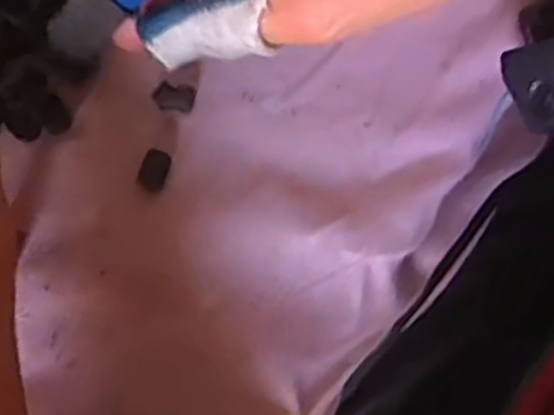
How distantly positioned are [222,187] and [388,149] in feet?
0.204

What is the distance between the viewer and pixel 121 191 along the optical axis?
0.958ft

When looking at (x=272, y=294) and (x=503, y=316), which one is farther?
(x=503, y=316)

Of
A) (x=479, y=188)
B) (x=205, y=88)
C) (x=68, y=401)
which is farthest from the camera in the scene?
(x=479, y=188)

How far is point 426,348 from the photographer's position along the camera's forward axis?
0.347 meters

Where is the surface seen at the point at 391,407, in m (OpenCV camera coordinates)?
(0.049, 0.086, 0.344)

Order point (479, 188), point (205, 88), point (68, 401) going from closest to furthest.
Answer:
point (68, 401)
point (205, 88)
point (479, 188)

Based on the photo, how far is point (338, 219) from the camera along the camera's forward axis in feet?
0.942

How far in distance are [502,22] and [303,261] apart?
11.5cm

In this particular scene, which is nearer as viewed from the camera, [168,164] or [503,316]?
[168,164]

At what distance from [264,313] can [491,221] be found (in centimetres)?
11.5

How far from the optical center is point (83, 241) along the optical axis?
288 mm

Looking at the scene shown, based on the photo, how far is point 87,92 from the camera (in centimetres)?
30.1

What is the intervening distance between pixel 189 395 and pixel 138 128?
3.87 inches

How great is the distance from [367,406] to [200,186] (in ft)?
0.410

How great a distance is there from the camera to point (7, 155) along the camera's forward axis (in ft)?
0.972

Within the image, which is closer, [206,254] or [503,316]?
[206,254]

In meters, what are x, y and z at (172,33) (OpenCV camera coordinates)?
(-0.034, -0.056, 0.264)

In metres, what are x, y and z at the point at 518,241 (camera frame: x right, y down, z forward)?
(0.101, 0.014, 0.339)

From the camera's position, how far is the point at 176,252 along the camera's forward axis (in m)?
0.285

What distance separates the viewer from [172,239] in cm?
28.7

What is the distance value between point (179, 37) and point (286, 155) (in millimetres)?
60

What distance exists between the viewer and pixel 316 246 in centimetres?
28.3
